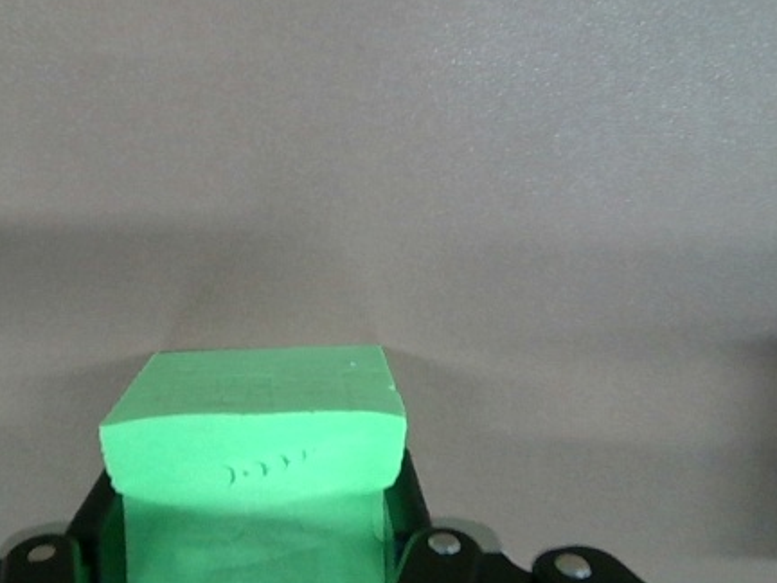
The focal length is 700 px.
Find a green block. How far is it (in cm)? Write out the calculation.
Position in the image: (252, 459)
Opposite edges: (125, 502), (382, 502)
Apparent span = 382 - 125 = 257 px
Real span ≈ 5.0 cm
Distance = focal length × real span / apparent span = 700 × 5.0 / 257 = 13.6 cm
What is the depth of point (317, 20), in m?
0.184
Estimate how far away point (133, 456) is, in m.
0.132
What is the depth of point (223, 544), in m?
0.134
